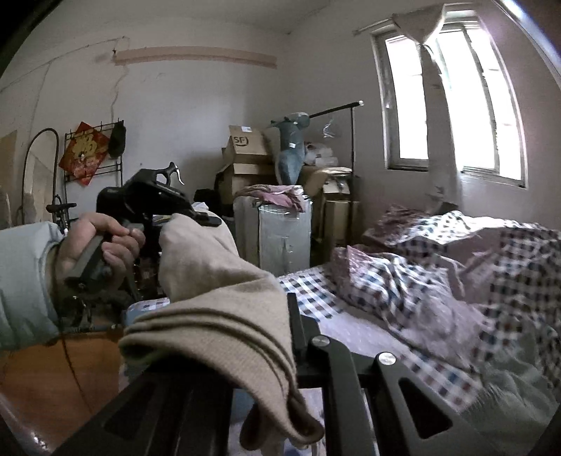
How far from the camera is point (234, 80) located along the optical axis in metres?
1.61

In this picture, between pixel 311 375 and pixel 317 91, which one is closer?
pixel 311 375

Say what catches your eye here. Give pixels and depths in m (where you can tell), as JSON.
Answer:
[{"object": "window", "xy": [452, 105]}, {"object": "rumpled checked blanket", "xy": [456, 267], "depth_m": 0.521}, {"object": "bed", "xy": [354, 326], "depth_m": 0.547}]

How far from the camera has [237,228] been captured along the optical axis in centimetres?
135.8

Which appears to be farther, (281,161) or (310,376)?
(281,161)

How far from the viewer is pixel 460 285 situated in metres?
0.48

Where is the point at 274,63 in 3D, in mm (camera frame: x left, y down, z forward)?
(27, -1941, 1729)

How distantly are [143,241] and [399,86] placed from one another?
1644mm

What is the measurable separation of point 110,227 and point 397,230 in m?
1.00

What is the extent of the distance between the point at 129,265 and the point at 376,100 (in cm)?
161.1

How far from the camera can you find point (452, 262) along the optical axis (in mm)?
539

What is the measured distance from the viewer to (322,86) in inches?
57.41

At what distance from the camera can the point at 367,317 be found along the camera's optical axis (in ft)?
1.89

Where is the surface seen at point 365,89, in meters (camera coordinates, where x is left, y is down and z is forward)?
(-0.637, -1.109, 1.165)

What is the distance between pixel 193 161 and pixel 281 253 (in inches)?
43.32

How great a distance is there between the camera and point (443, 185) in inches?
31.21

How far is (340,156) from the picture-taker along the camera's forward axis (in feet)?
4.77

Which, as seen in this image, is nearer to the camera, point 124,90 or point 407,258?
point 407,258
